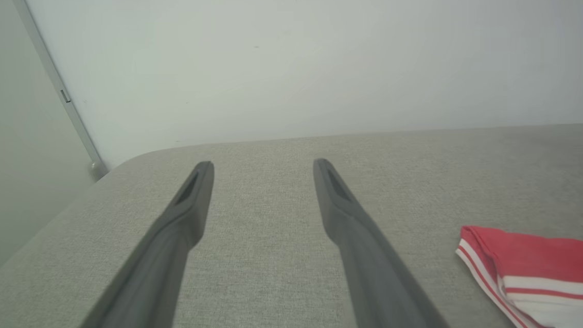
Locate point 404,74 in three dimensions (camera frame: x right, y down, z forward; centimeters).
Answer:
(26.3, -21.0, 58.5)

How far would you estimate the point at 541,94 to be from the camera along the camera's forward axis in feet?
1.954

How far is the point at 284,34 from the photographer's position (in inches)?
21.64

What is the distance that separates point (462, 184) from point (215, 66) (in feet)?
1.812

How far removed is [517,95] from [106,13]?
1005 mm

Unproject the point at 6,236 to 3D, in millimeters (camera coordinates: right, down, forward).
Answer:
(-645, 167, 506)

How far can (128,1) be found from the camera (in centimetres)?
52.2

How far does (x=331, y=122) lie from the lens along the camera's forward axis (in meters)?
0.656

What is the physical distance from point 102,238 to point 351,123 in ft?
1.856

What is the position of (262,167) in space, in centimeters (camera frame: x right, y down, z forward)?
(-4.6, 0.6, 39.5)

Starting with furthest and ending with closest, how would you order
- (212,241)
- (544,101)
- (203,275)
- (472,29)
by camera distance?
(544,101), (472,29), (212,241), (203,275)

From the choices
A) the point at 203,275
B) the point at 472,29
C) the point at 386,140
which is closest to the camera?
the point at 203,275

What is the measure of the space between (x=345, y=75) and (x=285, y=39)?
16.4 centimetres

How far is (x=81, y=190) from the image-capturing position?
0.703 meters

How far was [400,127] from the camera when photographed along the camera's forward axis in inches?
25.74

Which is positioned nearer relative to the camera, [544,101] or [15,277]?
[15,277]

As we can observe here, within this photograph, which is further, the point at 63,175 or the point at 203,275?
the point at 63,175

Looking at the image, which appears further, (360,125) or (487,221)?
(360,125)

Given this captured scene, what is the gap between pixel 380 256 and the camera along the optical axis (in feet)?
0.217

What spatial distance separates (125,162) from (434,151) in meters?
0.576

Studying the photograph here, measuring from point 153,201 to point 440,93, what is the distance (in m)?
0.650

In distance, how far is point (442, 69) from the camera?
577 mm

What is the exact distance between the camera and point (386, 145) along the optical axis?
16.72 inches
